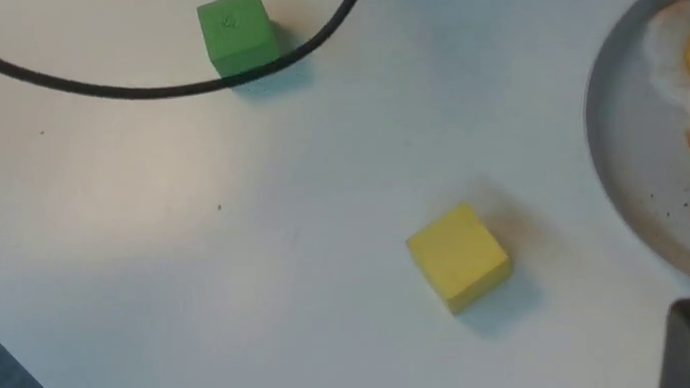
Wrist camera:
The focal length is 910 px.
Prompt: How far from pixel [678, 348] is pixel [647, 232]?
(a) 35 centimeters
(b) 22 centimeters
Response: a

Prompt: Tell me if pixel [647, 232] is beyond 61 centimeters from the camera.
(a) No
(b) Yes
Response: a

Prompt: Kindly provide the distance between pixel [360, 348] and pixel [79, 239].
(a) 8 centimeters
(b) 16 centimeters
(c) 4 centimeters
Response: b

